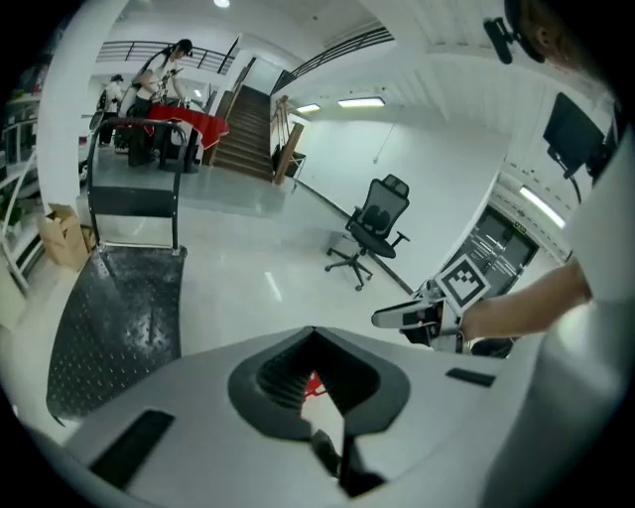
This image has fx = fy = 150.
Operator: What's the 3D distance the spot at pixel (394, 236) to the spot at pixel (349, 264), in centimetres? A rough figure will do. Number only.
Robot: 113
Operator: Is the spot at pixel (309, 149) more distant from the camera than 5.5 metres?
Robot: nope
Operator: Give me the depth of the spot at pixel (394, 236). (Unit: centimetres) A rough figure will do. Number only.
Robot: 225
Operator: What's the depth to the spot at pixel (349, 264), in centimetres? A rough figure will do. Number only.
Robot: 168
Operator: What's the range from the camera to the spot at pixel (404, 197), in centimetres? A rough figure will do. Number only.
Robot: 152
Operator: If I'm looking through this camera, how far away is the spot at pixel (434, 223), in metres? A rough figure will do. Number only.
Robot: 1.77
